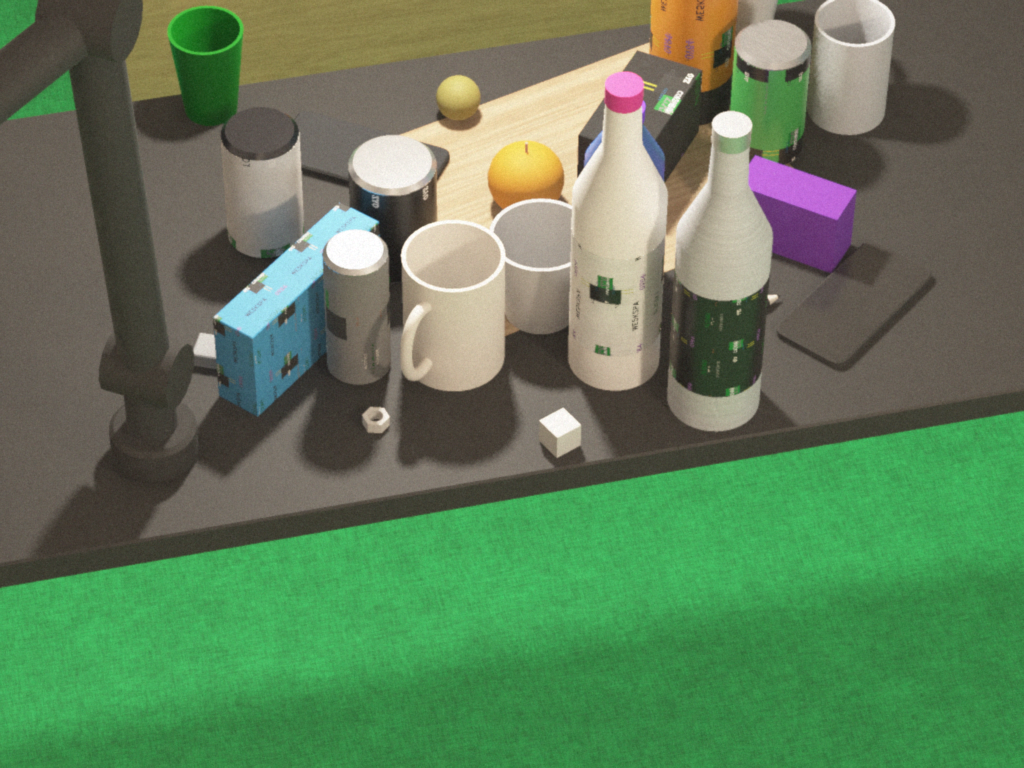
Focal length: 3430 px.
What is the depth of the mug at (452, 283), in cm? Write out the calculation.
Real size ≈ 14.1 cm
Opposite edges: (452, 220), (452, 390)
Apparent size = 390 - 220 = 170 px
Distance = focal length · real size / apparent size = 3430 · 14.1 / 170 = 284.5 cm
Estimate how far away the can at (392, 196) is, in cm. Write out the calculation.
Real size ≈ 12.6 cm
Opposite edges: (392, 135), (392, 282)
Apparent size = 282 - 135 = 147 px
Distance = focal length · real size / apparent size = 3430 · 12.6 / 147 = 294.0 cm
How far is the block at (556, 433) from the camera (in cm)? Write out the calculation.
Real size ≈ 3.4 cm
Opposite edges: (541, 442), (577, 423)
Apparent size = √((577 - 541)² + (442 - 423)²) = 41 px
Distance = focal length · real size / apparent size = 3430 · 3.4 / 41 = 284.4 cm
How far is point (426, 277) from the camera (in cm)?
284.8
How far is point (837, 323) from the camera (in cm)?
288.7
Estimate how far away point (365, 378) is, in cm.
283.4
